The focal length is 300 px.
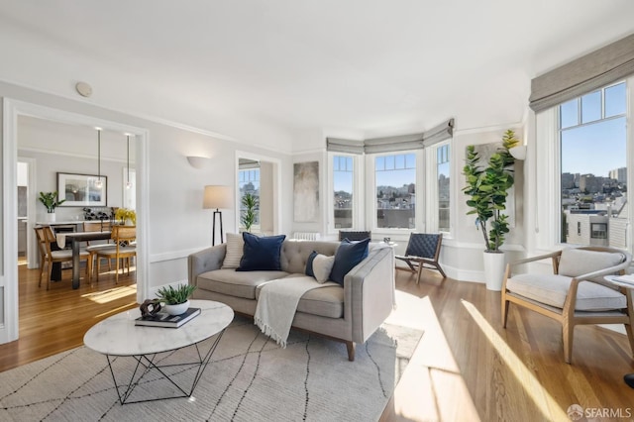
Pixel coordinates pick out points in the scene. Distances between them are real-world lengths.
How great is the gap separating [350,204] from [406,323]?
3172mm

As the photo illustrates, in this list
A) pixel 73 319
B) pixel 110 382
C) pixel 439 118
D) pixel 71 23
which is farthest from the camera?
pixel 439 118

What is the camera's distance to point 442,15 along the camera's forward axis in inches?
92.7

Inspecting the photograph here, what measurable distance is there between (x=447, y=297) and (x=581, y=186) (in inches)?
74.4

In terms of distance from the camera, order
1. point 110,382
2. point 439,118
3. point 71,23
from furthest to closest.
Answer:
point 439,118, point 71,23, point 110,382

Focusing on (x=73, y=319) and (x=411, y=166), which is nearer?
(x=73, y=319)

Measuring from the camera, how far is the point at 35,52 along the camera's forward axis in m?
2.72

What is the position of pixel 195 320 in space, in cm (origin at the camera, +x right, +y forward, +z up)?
(-80, 196, -72)

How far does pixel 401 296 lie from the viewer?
3.82m

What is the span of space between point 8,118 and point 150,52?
1314 mm

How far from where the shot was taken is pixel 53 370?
210cm

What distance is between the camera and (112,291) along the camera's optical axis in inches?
161

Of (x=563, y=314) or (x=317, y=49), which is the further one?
(x=317, y=49)

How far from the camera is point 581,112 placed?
3.19m

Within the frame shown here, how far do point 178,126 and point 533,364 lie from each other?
4.47m

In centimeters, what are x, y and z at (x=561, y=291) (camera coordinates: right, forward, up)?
(190, 231, -63)

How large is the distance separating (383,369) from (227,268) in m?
1.93

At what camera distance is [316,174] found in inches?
223

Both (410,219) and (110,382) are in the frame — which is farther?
(410,219)

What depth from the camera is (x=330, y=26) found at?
2.48 meters

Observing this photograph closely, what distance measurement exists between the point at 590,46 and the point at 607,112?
696 millimetres

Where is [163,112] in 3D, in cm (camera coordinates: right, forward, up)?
(-195, 378, 125)

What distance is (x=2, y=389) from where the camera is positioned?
1885 mm
